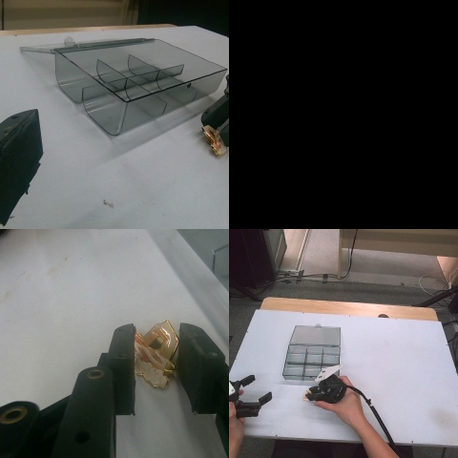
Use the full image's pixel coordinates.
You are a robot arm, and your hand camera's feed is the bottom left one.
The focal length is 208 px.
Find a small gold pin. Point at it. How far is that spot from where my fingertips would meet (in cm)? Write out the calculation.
Where the fingertips would meet: at (158, 355), depth ≈ 11.2 cm
Small gold pin: at (158, 354), depth ≈ 10.5 cm
Forward = object depth - fingertip depth = 10.5 - 11.2 = -0.7 cm
Right of the fingertips ≈ -0.1 cm
Down from the fingertips ≈ -0.1 cm
Total distance = sqrt(forward^2 + right^2 + down^2) = sqrt((-0.7)^2 + (-0.1)^2 + (-0.1)^2) = 0.7 cm
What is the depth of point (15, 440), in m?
0.050
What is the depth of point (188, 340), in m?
0.082
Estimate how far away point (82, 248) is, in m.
0.170
